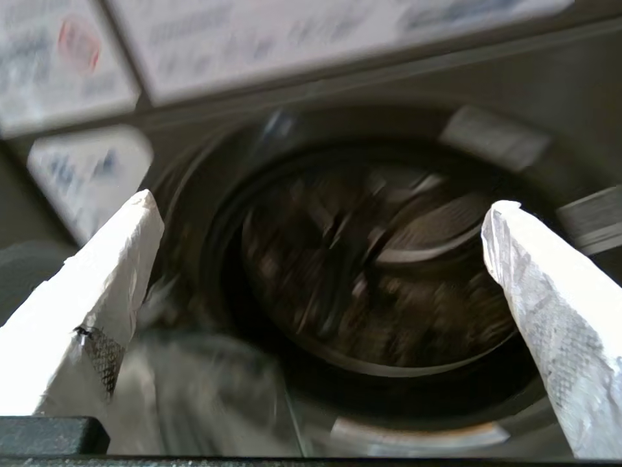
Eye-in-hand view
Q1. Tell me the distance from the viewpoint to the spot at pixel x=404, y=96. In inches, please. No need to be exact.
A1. 11 inches

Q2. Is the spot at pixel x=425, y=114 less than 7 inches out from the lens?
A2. No

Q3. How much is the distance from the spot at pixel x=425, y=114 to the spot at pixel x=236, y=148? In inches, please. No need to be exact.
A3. 6 inches

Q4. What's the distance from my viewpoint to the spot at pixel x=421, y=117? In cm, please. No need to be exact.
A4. 30 centimeters

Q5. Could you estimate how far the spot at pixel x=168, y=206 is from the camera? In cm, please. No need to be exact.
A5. 37 centimeters

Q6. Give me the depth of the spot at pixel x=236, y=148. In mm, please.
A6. 330 millimeters

